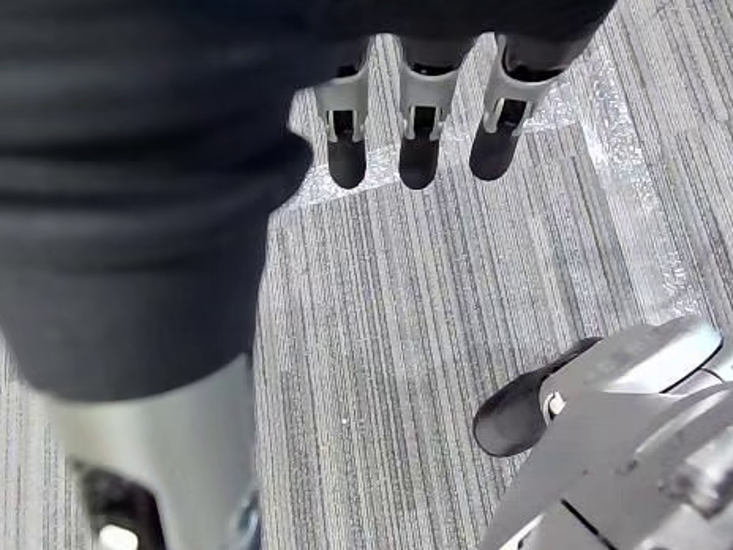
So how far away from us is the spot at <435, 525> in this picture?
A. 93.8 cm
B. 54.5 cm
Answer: B
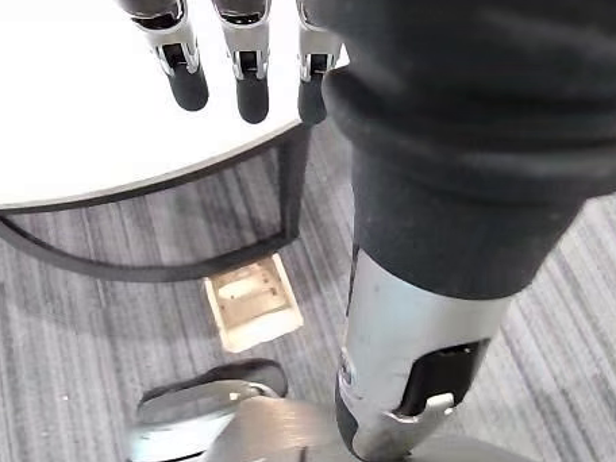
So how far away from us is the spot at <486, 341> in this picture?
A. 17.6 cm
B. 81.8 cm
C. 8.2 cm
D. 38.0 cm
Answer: C
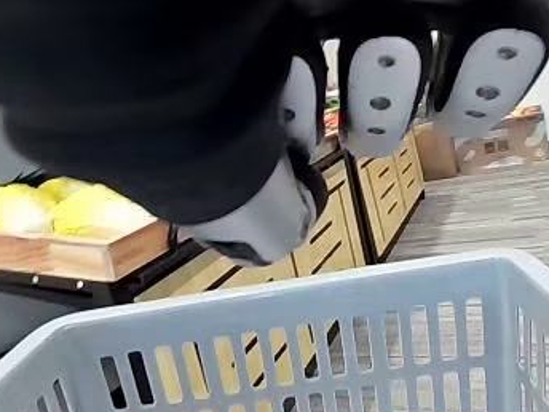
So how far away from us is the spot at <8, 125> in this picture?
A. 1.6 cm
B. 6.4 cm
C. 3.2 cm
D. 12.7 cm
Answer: B
